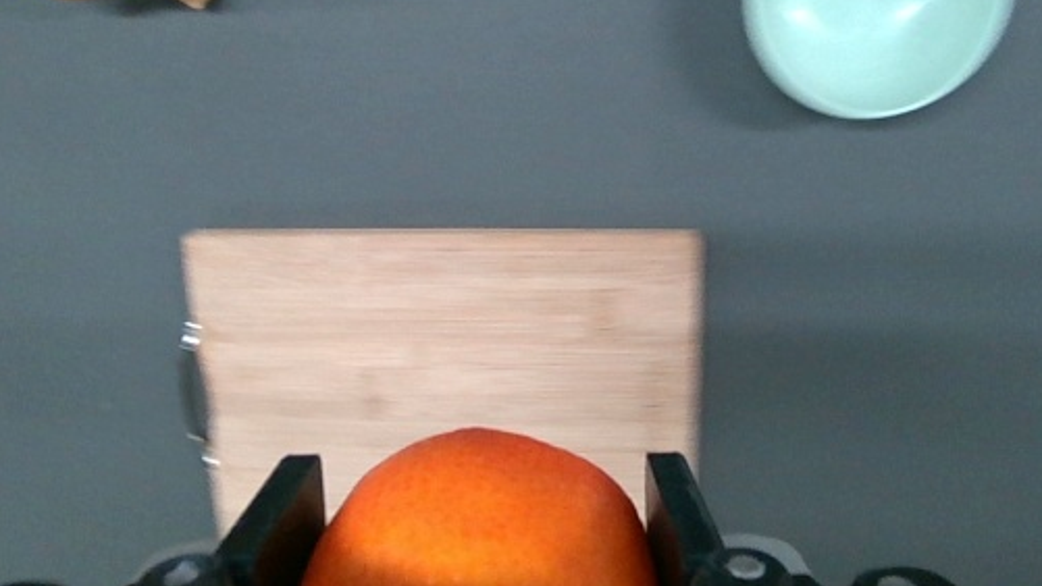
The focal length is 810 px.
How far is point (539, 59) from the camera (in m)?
0.50
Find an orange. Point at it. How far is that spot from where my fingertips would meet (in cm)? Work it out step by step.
Where the fingertips would meet: at (485, 523), depth ≈ 16.4 cm
Orange: at (481, 572), depth ≈ 11.9 cm
Ahead = object depth - fingertip depth = 11.9 - 16.4 = -4.5 cm
Right of the fingertips ≈ 0.2 cm
Down from the fingertips ≈ -1.0 cm
Distance = sqrt(ahead^2 + right^2 + down^2) = sqrt((-4.5)^2 + 0.2^2 + (-1.0)^2) = 4.6 cm
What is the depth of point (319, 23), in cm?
50.0
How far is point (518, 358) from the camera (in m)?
0.53
